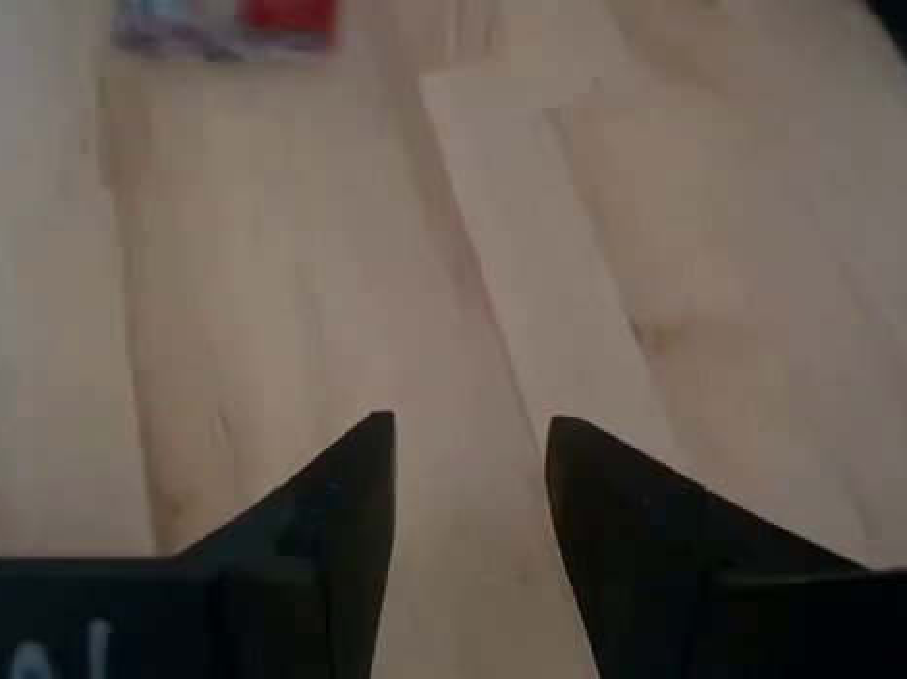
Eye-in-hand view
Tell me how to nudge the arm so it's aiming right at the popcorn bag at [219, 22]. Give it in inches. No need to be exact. Left by 4 inches, up by 4 inches
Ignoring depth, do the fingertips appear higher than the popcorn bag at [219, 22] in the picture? No
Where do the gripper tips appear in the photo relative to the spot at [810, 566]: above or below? Above
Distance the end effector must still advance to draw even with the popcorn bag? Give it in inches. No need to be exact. 9 inches
